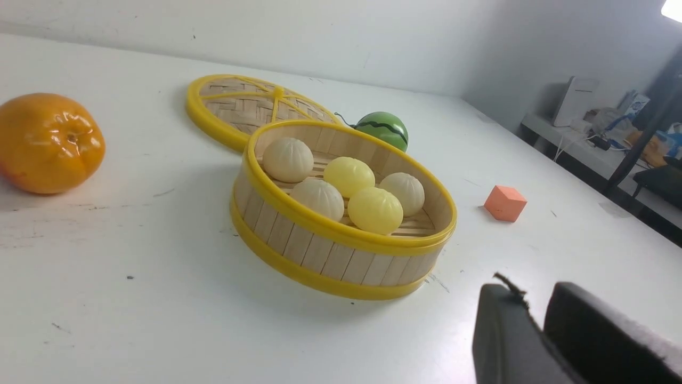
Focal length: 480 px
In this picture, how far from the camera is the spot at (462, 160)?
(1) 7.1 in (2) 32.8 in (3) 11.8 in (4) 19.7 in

2

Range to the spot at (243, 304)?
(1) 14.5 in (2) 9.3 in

1

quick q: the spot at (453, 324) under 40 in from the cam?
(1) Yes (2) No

1

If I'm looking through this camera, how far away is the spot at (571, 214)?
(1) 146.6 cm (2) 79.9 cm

2

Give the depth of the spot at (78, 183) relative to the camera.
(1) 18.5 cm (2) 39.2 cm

2

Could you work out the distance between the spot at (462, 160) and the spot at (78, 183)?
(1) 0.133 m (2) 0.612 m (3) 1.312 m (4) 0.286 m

2

